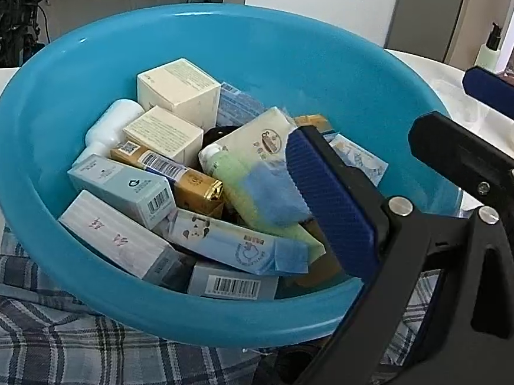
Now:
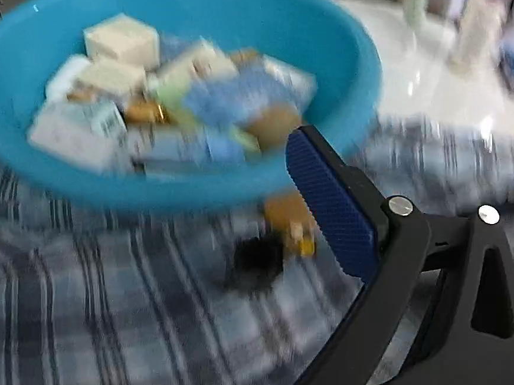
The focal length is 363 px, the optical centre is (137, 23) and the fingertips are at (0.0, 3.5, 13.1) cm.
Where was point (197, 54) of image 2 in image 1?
[266, 124]
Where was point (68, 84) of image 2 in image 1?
[113, 135]
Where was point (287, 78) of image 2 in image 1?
[358, 161]
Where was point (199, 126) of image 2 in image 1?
[260, 217]
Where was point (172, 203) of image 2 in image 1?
[213, 337]
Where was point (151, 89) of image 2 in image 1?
[209, 158]
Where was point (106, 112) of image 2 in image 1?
[157, 188]
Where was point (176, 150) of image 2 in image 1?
[234, 250]
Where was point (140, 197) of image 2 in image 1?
[176, 321]
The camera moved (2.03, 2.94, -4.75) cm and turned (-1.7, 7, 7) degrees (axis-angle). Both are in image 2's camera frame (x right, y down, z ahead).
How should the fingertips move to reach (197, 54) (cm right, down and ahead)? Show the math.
Match in image 1: (266, 124)
Lens distortion: too large to triangulate
Estimated depth: about 31.5 cm
Right of the camera = (x - centre x) * depth / focal length = (197 - 137) * 31.5 / 363 = 5.2 cm
Down from the camera = (y - centre y) * depth / focal length = (54 - 23) * 31.5 / 363 = 2.7 cm
Offset = (right, down, depth) - fingertips = (5.2, 2.7, 31.5) - (0.0, 3.5, 13.1) = (5.2, -0.8, 18.4) cm
Is that point where the fingertips would close? no
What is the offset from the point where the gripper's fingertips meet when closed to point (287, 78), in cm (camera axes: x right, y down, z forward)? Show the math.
Match in image 1: (358, 161)
Lens distortion: too large to triangulate
Estimated depth: about 30.4 cm
Right of the camera: about 13.5 cm
Down from the camera: about 5.0 cm
Offset = (right, down, depth) - fingertips = (13.5, 5.0, 30.4) - (0.0, 3.5, 13.1) = (13.5, 1.5, 17.3) cm
Is that point where the fingertips would close? no
